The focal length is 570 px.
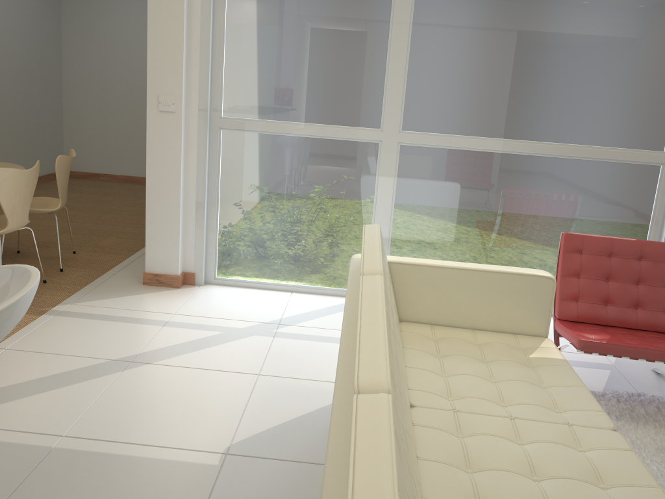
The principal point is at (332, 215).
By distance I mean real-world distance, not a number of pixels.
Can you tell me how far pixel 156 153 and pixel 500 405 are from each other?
2.95m

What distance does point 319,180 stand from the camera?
166 inches

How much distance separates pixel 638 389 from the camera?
324 centimetres

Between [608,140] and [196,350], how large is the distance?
10.1ft

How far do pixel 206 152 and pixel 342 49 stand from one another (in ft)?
3.98

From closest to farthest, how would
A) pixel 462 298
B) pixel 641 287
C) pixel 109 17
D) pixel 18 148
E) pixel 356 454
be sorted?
pixel 356 454, pixel 462 298, pixel 641 287, pixel 18 148, pixel 109 17

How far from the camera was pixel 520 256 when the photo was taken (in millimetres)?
4230

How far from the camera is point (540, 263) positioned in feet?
13.9

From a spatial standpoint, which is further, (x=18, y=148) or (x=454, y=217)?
(x=18, y=148)

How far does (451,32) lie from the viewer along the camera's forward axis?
13.0 ft

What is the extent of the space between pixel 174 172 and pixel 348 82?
4.58 feet

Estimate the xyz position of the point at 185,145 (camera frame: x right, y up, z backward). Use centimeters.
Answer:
(-106, 51, -415)

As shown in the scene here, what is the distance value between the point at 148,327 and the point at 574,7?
348cm

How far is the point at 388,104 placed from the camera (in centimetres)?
406

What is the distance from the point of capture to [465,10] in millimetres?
3910

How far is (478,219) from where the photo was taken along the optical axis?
4195 mm

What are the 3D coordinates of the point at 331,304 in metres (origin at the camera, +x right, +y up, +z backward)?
(-0.01, -0.65, -4.19)

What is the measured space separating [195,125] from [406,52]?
1.57 m

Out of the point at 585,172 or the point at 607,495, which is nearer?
the point at 607,495

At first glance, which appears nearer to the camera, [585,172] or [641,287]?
[641,287]

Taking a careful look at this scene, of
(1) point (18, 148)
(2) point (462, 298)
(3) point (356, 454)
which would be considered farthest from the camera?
(1) point (18, 148)

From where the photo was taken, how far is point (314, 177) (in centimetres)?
421

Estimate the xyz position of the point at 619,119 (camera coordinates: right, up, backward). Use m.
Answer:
(2.00, 0.66, -3.99)
